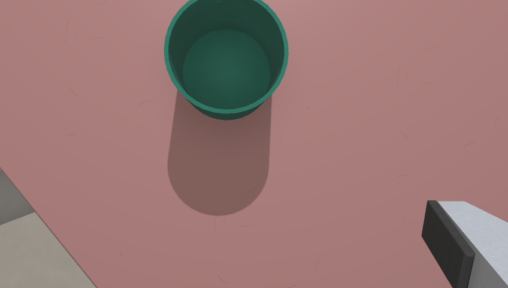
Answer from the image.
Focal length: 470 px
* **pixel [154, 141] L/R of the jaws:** left
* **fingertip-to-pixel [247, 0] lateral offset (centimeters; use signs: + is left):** -1.0
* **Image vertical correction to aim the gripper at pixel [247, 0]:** up
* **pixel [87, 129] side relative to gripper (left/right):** left
